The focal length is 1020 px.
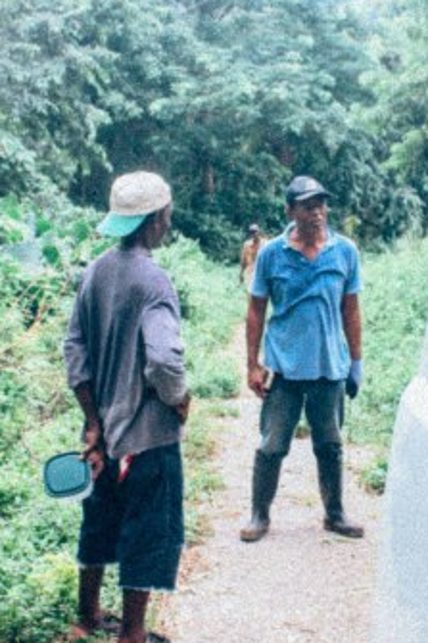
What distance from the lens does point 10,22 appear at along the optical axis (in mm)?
17739

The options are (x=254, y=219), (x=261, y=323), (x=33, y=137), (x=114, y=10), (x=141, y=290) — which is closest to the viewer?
(x=141, y=290)

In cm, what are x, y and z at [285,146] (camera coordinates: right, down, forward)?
(199, -490, 2836)

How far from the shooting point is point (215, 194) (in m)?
28.4

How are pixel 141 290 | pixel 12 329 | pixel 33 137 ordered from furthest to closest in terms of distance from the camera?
pixel 33 137, pixel 12 329, pixel 141 290

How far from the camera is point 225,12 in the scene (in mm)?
28041

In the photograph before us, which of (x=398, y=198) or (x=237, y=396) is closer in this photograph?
(x=237, y=396)

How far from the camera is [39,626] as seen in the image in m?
4.31

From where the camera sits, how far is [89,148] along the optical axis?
2216cm

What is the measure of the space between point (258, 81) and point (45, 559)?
22.6 metres

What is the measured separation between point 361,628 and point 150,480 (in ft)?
4.25

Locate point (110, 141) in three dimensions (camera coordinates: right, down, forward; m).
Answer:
(-2.74, -4.81, 27.26)

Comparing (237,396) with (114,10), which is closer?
(237,396)

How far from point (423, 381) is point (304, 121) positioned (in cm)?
2475

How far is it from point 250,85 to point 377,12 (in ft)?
19.1

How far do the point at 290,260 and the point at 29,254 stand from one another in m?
6.27

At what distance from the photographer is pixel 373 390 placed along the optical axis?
9131mm

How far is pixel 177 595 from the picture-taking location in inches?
192

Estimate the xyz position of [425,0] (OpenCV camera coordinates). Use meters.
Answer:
(3.23, -4.92, 15.30)

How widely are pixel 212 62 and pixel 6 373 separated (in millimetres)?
19264

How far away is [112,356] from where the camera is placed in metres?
3.97

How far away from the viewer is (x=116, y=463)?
4048mm

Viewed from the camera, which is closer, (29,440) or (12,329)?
(29,440)
